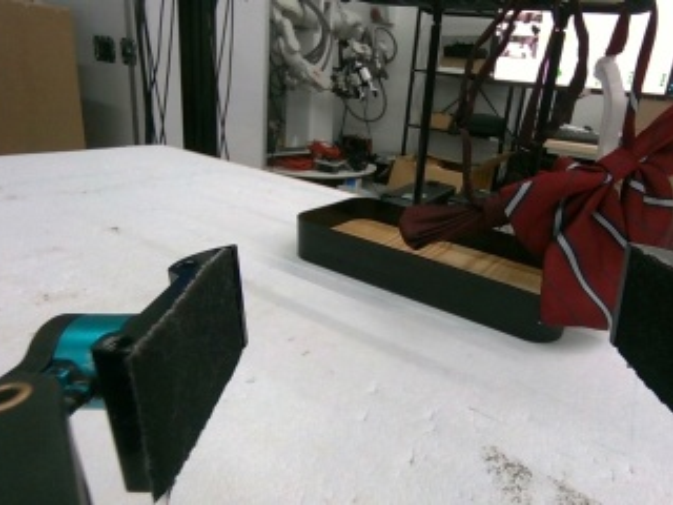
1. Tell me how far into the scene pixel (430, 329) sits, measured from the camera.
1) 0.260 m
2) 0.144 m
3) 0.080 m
1)
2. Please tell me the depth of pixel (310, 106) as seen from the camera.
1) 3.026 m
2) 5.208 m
1)
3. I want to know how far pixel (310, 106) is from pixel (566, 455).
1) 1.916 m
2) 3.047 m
2)
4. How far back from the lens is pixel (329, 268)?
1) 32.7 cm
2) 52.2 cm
1)
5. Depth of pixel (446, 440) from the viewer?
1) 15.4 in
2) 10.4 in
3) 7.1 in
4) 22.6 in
3)
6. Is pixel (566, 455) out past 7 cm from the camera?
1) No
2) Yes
2)
